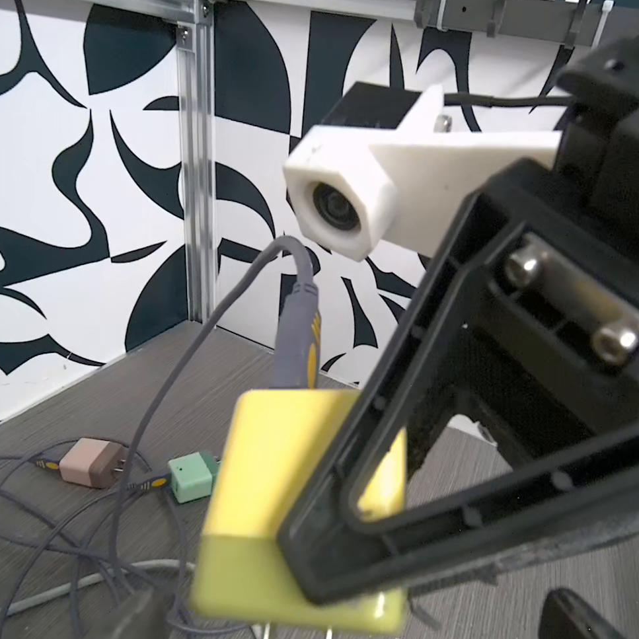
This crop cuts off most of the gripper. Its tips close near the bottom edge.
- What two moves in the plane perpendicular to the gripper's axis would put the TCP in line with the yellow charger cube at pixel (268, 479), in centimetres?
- 1.7 centimetres left, then 2.2 centimetres up.
